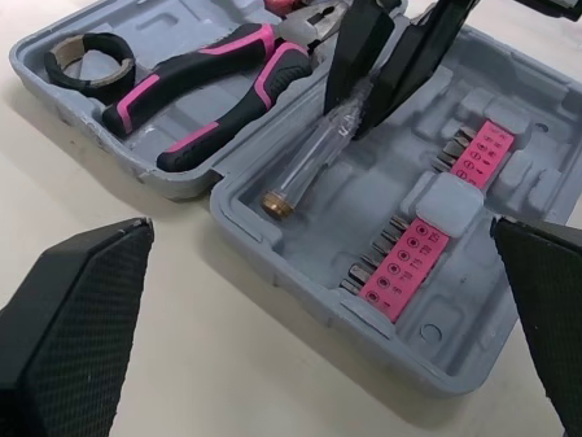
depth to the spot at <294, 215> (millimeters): 208
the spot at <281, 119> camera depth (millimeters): 227
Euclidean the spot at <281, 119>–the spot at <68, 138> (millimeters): 98
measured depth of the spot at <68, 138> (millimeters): 231
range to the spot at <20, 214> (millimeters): 207
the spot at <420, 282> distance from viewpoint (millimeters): 190
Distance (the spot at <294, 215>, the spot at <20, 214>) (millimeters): 112
